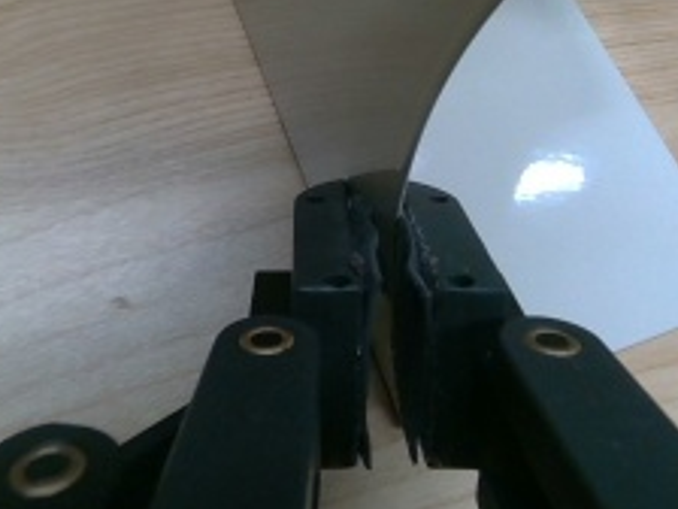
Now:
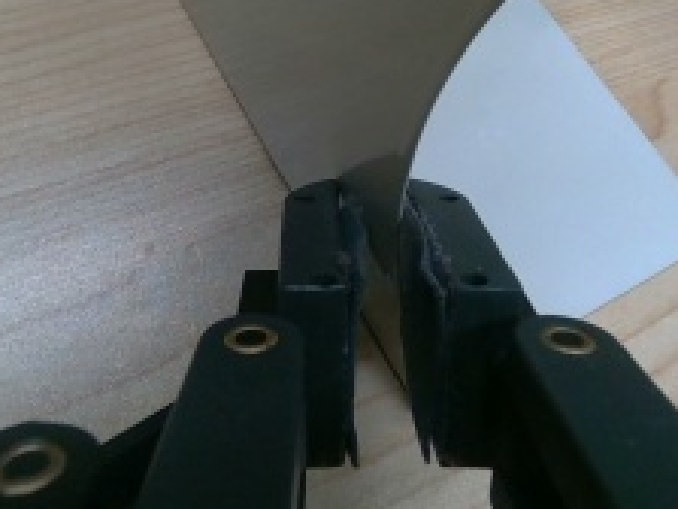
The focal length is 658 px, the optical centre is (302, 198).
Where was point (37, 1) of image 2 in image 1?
out of view
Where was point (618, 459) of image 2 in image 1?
on the gripper
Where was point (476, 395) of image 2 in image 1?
on the gripper
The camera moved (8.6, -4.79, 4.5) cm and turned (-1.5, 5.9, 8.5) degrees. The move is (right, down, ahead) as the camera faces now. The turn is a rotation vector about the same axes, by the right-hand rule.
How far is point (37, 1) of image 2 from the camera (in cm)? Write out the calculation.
In image 1: out of view, so can't triangulate
Depth by eye ≈ 13.8 cm
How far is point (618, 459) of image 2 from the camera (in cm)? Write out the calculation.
In image 1: it moves with the camera, so can't triangulate
Depth by eye ≈ 5.3 cm
